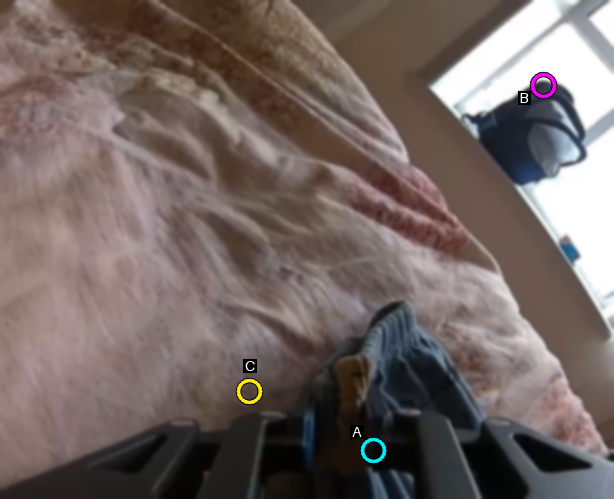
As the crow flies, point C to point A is 0.084m.
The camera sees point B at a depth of 1.508m.
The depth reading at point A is 0.090m.
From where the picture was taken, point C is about 0.163m away.
